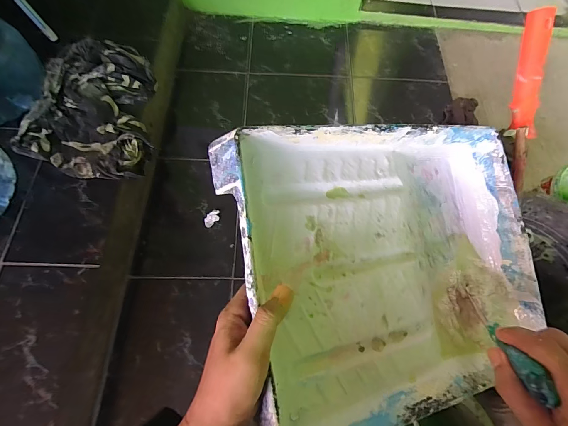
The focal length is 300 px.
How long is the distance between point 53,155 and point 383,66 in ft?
2.83

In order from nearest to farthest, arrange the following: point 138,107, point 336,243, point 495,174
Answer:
point 336,243 → point 495,174 → point 138,107

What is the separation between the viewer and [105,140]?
671 millimetres

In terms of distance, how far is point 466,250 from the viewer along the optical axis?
40.7 cm

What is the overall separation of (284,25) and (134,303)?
0.88m

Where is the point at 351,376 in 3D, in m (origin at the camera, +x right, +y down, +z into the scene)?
(0.069, 0.166, 0.299)

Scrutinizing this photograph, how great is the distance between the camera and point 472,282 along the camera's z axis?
1.274ft

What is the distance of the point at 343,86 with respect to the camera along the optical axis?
87.4 cm

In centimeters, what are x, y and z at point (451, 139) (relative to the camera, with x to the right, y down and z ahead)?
(21.2, -9.3, 37.4)

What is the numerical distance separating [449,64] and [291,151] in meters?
0.87

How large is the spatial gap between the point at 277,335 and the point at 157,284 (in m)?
0.46

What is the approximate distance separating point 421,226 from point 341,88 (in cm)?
61.4

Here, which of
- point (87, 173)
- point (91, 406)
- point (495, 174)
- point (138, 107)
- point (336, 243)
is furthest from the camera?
point (138, 107)

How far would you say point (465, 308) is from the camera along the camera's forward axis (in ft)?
1.23

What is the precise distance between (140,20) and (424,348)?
1.02m

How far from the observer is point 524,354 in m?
0.23

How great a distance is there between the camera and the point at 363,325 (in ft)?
1.02

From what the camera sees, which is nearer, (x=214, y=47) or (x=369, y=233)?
(x=369, y=233)

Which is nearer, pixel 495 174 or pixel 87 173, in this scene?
pixel 495 174

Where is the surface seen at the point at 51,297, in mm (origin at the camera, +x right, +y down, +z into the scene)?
(-418, 154, 568)

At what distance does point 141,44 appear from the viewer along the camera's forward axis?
0.85 metres

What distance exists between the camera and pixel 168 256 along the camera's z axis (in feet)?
2.26

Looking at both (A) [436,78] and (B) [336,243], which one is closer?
(B) [336,243]
